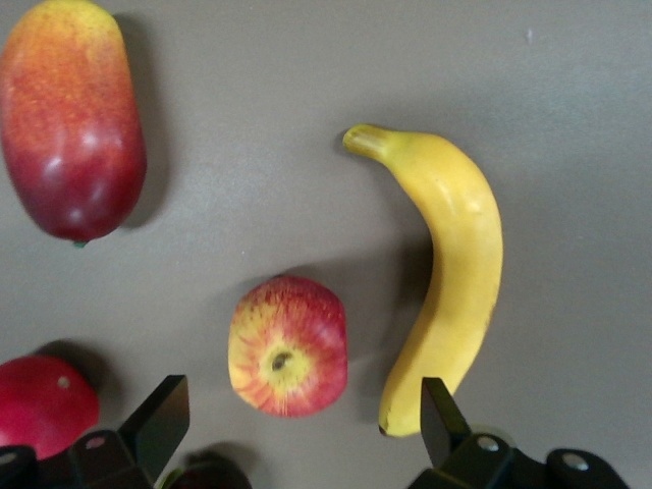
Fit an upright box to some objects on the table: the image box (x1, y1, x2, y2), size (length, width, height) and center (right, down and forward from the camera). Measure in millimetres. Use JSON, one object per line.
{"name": "red yellow apple", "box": [228, 276, 347, 417], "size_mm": [66, 57, 65], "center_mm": [-18, 51, 225]}

